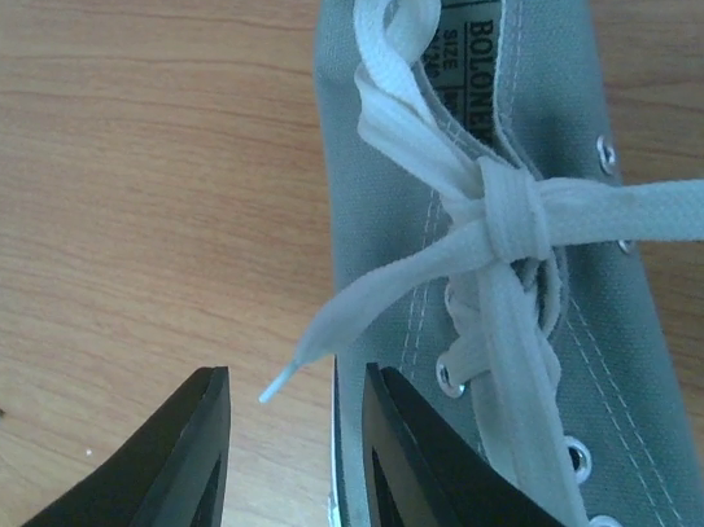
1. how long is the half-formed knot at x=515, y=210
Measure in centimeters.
about 1.6 cm
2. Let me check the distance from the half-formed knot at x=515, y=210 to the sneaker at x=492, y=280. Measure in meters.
about 0.013 m
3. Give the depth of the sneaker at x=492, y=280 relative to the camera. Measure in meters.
about 0.087 m
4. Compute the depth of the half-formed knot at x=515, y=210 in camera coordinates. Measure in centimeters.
about 8.3 cm
